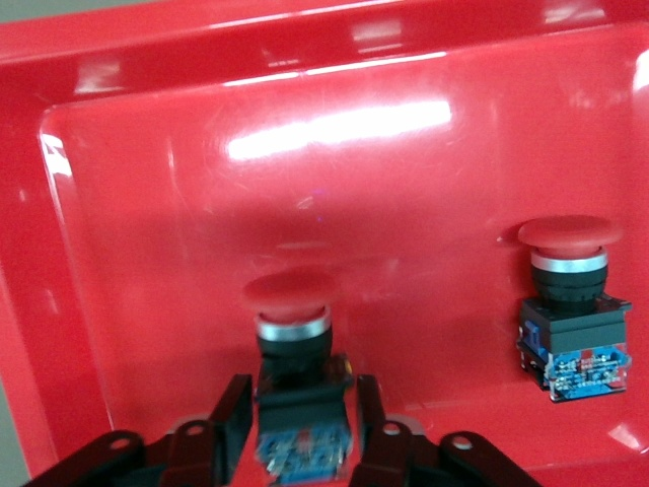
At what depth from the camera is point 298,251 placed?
0.613ft

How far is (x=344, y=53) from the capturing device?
169mm

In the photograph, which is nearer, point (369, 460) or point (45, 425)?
point (369, 460)

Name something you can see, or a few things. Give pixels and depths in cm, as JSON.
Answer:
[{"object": "red button", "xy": [570, 295], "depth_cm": 16.3}, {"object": "red tray", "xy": [355, 152], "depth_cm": 17.9}]

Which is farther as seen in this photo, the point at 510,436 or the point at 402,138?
the point at 510,436

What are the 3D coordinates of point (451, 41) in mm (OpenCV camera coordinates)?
(54, -89, 169)

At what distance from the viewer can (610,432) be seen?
20.4 cm

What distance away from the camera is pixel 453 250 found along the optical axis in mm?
187

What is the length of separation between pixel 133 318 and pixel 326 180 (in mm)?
116

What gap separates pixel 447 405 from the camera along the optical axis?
201 mm

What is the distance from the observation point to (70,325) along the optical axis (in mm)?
186

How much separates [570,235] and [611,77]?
0.07 metres

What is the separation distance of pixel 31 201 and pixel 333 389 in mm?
156

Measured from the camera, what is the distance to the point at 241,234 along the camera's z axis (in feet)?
0.61

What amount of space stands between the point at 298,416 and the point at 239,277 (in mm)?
74

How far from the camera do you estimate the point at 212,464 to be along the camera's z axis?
0.10 m

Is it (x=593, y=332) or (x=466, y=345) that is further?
(x=466, y=345)

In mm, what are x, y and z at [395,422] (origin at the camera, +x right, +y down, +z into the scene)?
(21, 54, 120)
